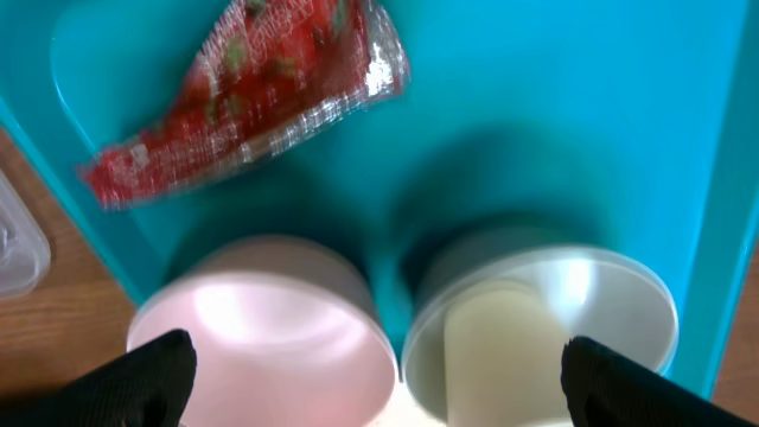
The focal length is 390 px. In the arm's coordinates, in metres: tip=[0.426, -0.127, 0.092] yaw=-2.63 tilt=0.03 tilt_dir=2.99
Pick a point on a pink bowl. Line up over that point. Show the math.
Pink bowl: at (273, 307)
Where the gripper would land: (374, 192)
Offset right in the image: about -0.055 m
Offset up in the image: about -0.065 m
Image right, in the arm's axes = (cos(yaw), sin(yaw)) = (cos(-2.63), sin(-2.63)) = (-0.872, -0.490)
Image up, in the arm's axes = (-sin(yaw), cos(yaw)) = (0.490, -0.872)
Move = offset right * image right + offset up * image up = -0.055 * (-0.872, -0.490) + (-0.065) * (0.490, -0.872) = (0.016, 0.084) m
Goal = tip + move = (0.426, -0.127) + (0.016, 0.084) = (0.442, -0.043) m
Length of the move = sqrt(0.016^2 + 0.084^2) = 0.086 m
Lined up already (within 0.02 m)? 0.086 >= 0.02, so no
